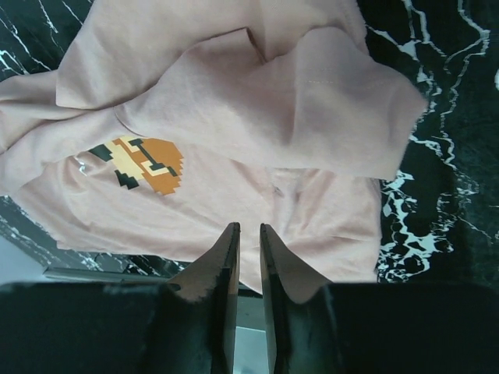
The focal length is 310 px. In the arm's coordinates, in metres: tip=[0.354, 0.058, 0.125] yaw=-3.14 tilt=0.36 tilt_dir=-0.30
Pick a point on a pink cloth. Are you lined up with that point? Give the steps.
Pink cloth: at (270, 99)
Where the gripper would land: (282, 157)
Gap right in the image ≈ -0.014 m
Gap up in the image ≈ 0.030 m
Image right, in the arm's axes = (cos(yaw), sin(yaw)) = (cos(-3.14), sin(-3.14)) = (-1.000, -0.002)
Image up, in the arm's axes = (-sin(yaw), cos(yaw)) = (0.002, -1.000)
Move = gap right × image right + gap up × image up = -0.014 × (-1.000, -0.002) + 0.030 × (0.002, -1.000) = (0.014, -0.030) m
Target = tip + move = (0.354, 0.058) + (0.014, -0.030) = (0.368, 0.028) m
Length of the move = √(0.014² + (-0.030)²) = 0.033 m
Lined up (within 0.02 m)? 0.033 ≥ 0.02, so no
